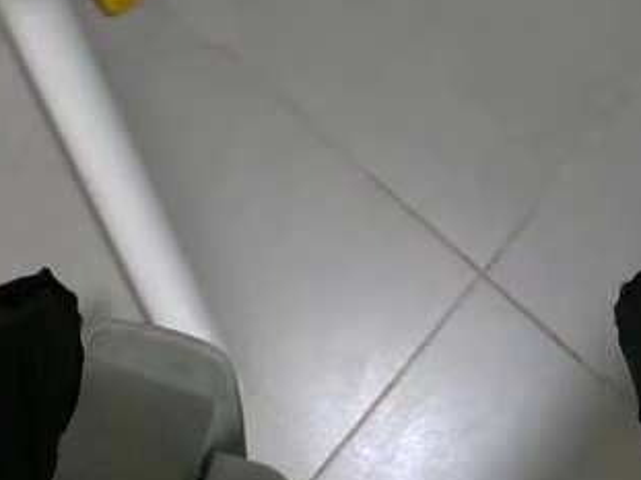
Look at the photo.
From the look of it, the surface at (357,359) is 0.541 meters from the camera.
In camera coordinates, the surface at (159,295) has a depth of 0.484 meters.
A string stretched from the surface at (357,359) to the surface at (316,312) would measure 0.041 meters.
The surface at (316,312) has a depth from the camera of 0.534 meters.
